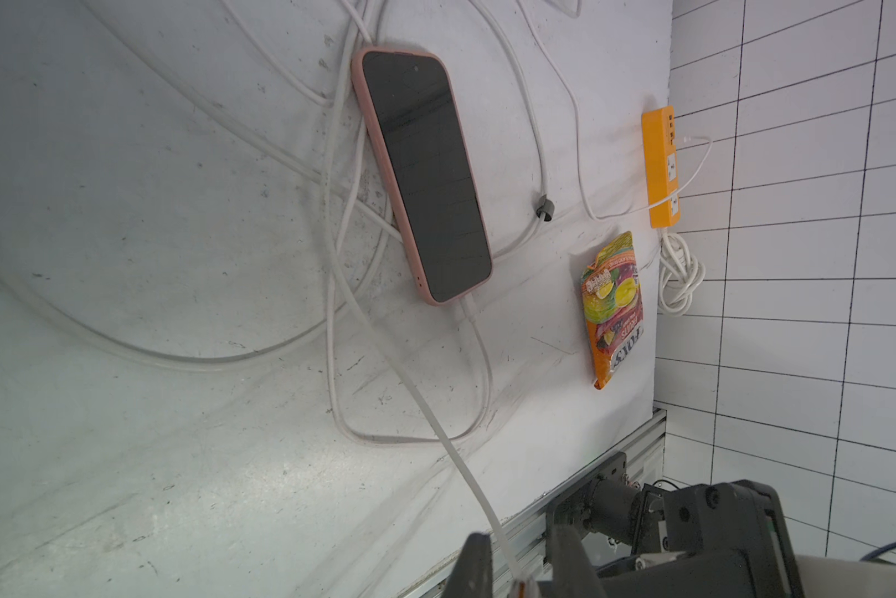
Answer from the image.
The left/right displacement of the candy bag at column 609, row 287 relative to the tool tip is 126 millimeters right.
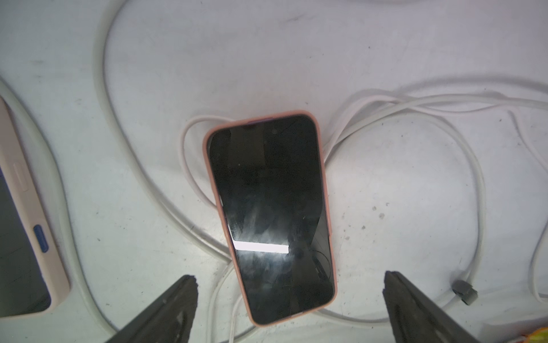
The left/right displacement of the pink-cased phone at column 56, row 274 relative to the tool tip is 160 millimeters left.
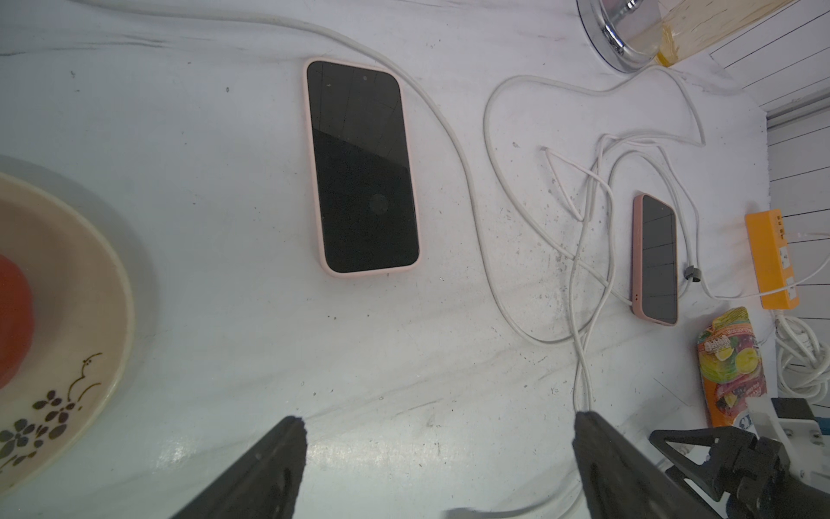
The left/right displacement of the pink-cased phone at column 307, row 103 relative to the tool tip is 83 millimeters left.
